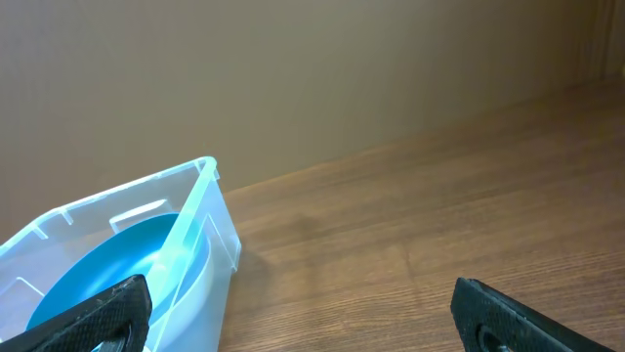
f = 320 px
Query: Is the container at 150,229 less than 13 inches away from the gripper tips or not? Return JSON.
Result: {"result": false}
